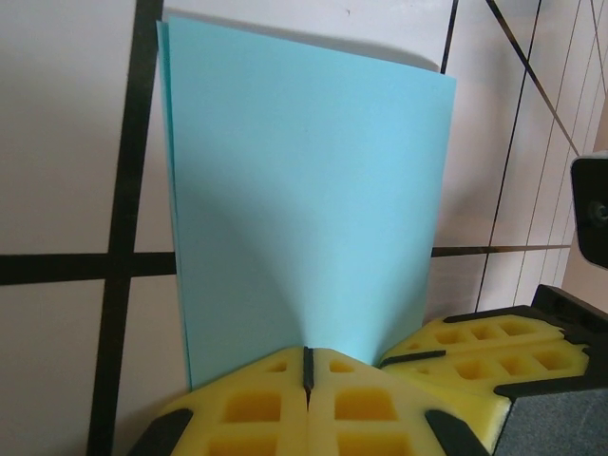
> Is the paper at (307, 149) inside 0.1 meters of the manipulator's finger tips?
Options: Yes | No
Yes
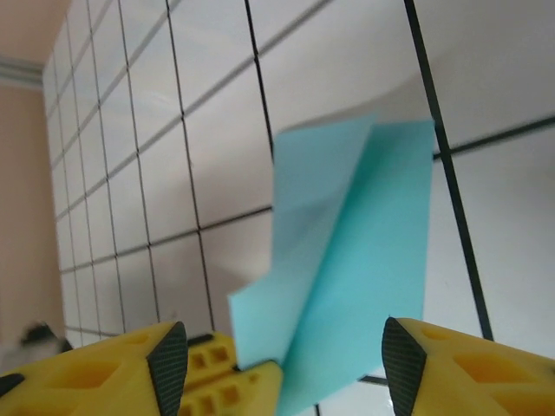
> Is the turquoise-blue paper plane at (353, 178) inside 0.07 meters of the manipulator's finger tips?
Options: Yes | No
No
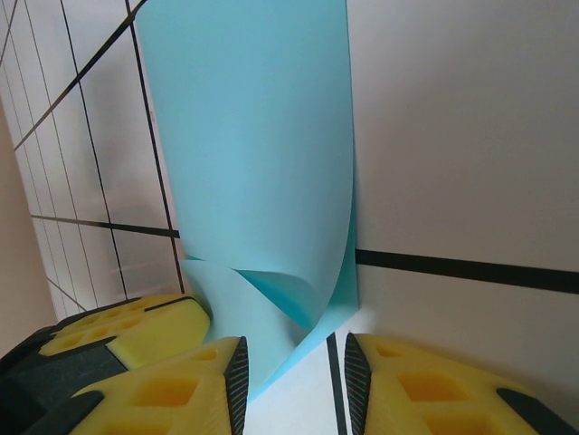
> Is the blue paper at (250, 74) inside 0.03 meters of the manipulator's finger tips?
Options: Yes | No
No
